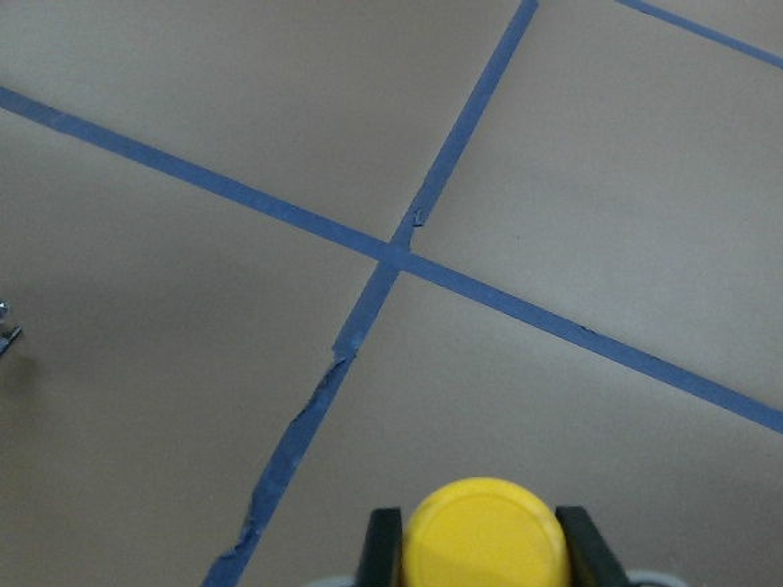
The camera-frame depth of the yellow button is 0.134 metres.
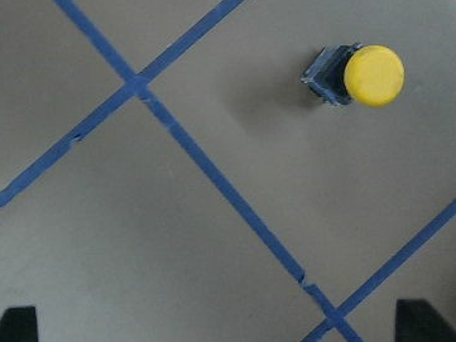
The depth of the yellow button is 0.362 metres.
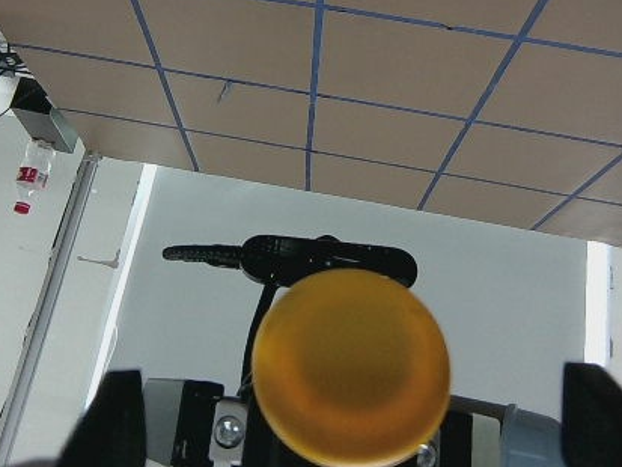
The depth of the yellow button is 0.224 metres.
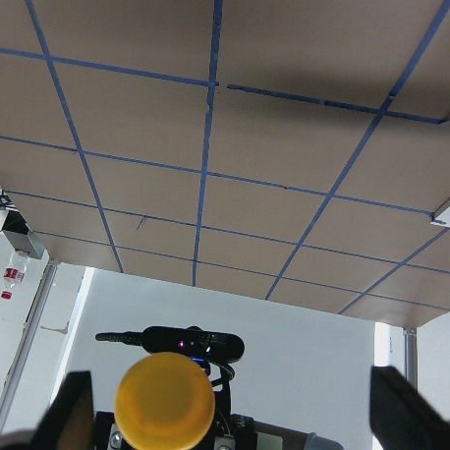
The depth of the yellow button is 0.266 metres.
